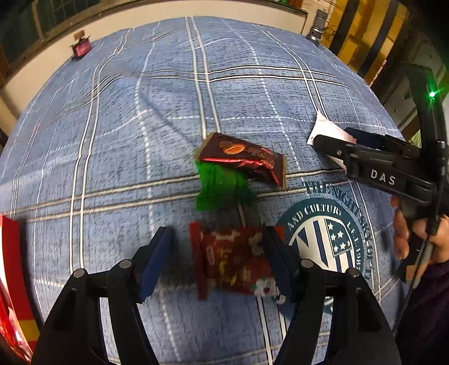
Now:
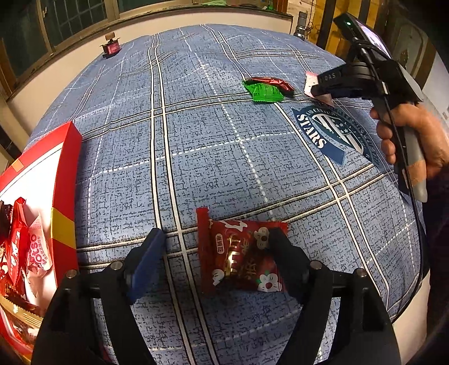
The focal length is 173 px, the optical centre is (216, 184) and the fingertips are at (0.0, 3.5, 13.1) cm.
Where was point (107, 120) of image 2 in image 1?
[38, 197]
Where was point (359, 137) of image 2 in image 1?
[358, 249]
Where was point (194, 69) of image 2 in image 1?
[130, 117]
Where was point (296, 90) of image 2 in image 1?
[287, 164]
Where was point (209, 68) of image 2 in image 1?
[148, 119]
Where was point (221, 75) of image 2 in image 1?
[162, 136]
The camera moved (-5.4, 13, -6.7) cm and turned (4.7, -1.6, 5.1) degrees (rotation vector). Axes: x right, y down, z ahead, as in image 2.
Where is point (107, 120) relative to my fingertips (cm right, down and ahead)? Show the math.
Same point in image 1: (38, 197)
Lens distortion: too large to triangulate
Depth by eye: about 18.8 cm
Right of the camera: about -14.6 cm
Down from the camera: about -8.5 cm
From the fingertips = (right, down, depth) - fingertips = (-14.6, -8.5, 18.8) - (0.0, 3.5, 13.1) = (-14.6, -12.0, 5.7) cm
Is that point where the fingertips would close? no
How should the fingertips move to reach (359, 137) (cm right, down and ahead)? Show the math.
Same point in image 1: (358, 249)
Lens distortion: too large to triangulate
Depth by eye: about 18.0 cm
Right of the camera: about 20.8 cm
Down from the camera: about -6.7 cm
From the fingertips = (right, down, depth) - fingertips = (20.8, -6.7, 18.0) - (0.0, 3.5, 13.1) = (20.8, -10.2, 4.9) cm
Is that point where the fingertips would close? no
